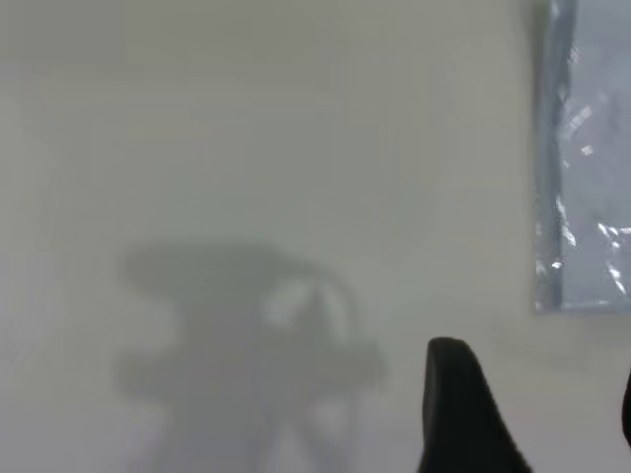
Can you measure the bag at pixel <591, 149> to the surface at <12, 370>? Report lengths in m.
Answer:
0.392 m
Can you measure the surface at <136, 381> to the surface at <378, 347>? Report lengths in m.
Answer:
0.150 m
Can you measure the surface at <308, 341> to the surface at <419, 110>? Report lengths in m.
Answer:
0.169 m
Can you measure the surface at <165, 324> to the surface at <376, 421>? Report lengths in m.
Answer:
0.146 m
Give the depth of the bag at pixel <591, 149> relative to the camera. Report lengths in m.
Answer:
0.412 m
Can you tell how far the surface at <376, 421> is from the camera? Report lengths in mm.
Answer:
385 mm
